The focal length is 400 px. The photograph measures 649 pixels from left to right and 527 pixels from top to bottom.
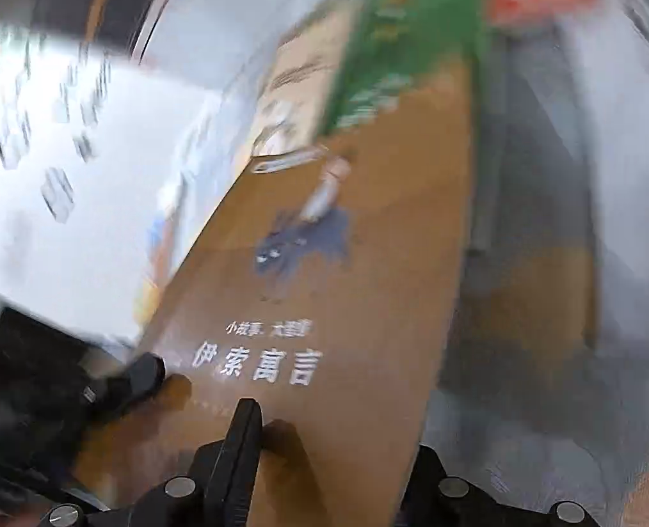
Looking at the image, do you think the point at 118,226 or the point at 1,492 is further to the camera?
the point at 118,226

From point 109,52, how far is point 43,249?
3.436ft

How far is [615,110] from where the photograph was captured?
0.342 feet

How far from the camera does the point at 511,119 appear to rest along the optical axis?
143 millimetres

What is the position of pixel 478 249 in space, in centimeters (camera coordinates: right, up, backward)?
(5.9, 0.6, -14.4)

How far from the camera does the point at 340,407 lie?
0.343 ft

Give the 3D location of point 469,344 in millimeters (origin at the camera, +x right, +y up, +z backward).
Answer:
(53, -29, -137)

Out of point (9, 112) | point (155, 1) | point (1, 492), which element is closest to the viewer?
point (1, 492)

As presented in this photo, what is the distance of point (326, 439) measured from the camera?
10.0 centimetres

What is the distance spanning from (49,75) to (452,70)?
74.84 inches

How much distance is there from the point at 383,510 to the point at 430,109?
140mm

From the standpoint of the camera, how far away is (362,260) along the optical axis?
0.13m

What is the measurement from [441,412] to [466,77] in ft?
0.43

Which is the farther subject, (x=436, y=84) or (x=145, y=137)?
(x=145, y=137)

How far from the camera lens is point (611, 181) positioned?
0.10m

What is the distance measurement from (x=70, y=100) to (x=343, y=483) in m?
1.88

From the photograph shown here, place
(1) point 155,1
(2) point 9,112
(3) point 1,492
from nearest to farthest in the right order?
(3) point 1,492
(1) point 155,1
(2) point 9,112

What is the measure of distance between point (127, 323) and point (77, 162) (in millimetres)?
717

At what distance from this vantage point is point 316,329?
0.429 ft

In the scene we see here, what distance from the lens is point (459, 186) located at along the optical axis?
121 mm

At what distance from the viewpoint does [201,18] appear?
50.1cm

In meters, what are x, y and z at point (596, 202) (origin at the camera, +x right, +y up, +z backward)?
(0.090, 0.023, -0.108)

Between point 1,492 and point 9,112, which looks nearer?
point 1,492
